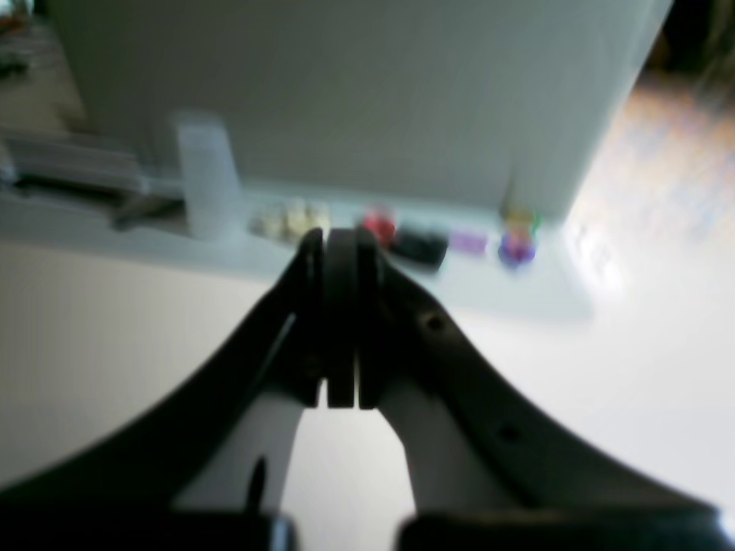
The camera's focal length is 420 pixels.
I'm wondering how far the spot at pixel (641, 225) is from the spot at pixel (463, 398). I need it in centimeters. -> around 68.7 centimetres
Please tell me the depth of the spot at pixel (468, 449) as seen from the camera. I need it in centimeters. -> around 5.7 centimetres
Which is at a greater distance from the camera, the spot at pixel (463, 398) or the spot at pixel (525, 298)? -> the spot at pixel (525, 298)
What distance is there between the spot at pixel (468, 449) and the spot at pixel (679, 260)? I need it in centimeters. -> around 66.0 centimetres
Estimate the true distance between the spot at pixel (73, 318) and the spot at pixel (457, 34). I need it in centimeters. -> around 55.7 centimetres
